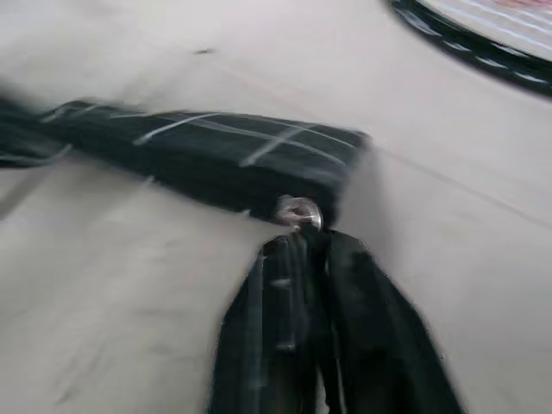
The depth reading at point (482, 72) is 24 cm.
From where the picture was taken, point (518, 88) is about 23 cm away.
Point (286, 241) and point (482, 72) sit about 24 cm from each other.
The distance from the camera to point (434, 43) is 26 cm.
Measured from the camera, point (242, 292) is 7 cm away.
